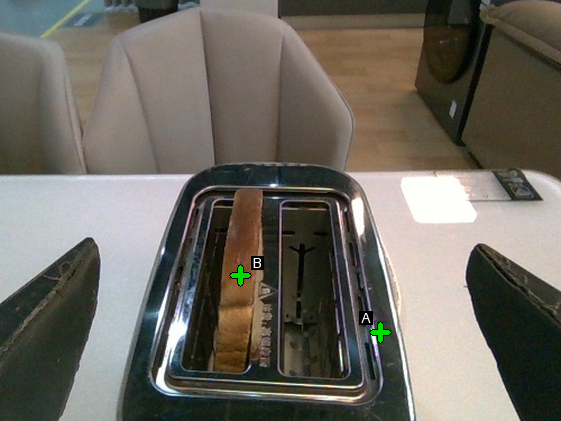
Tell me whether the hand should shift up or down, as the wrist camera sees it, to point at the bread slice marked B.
down
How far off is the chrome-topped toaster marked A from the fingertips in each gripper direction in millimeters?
right 67 millimetres; down 140 millimetres; forward 90 millimetres
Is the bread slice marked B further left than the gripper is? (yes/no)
yes
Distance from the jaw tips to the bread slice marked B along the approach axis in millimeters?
approximately 103 millimetres
